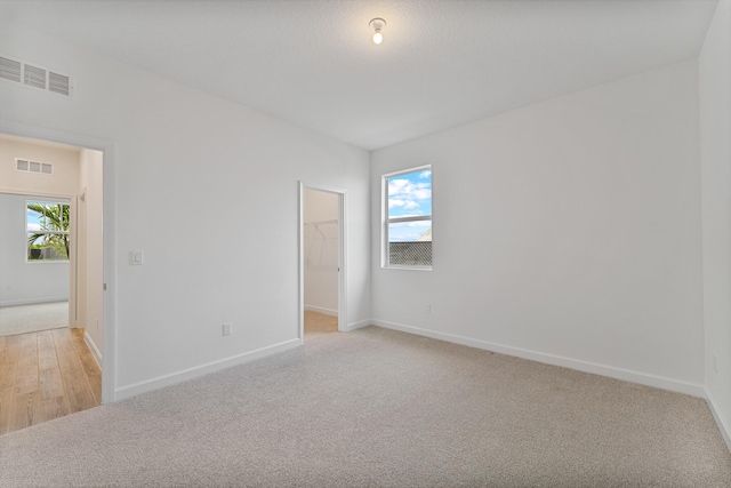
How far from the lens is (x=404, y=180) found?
488 centimetres

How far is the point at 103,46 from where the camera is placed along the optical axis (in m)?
2.50

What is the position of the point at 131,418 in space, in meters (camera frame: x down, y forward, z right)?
(1.25, 2.35, -1.67)

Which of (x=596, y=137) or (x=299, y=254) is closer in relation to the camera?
(x=596, y=137)

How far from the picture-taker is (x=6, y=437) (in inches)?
83.4

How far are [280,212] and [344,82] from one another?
64.4 inches

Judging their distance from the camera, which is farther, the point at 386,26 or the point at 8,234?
the point at 8,234

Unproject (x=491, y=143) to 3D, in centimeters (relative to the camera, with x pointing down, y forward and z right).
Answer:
(-118, 385, 148)

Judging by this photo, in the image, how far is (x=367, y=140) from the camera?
464cm

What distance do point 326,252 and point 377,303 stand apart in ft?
5.09

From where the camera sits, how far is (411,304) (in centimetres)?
464

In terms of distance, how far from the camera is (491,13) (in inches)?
84.0

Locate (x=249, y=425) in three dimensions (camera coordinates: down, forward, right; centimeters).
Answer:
(124, 225, -79)

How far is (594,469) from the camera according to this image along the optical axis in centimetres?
179

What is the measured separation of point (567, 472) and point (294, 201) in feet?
11.5

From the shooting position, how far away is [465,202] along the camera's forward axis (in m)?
4.09

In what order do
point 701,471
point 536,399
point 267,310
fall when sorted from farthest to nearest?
point 267,310 → point 536,399 → point 701,471

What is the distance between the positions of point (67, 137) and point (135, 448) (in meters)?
2.23

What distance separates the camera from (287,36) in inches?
93.2

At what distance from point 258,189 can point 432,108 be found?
212cm

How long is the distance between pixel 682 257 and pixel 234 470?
364cm

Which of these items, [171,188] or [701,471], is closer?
[701,471]

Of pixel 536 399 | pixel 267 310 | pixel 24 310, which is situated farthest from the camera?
pixel 24 310
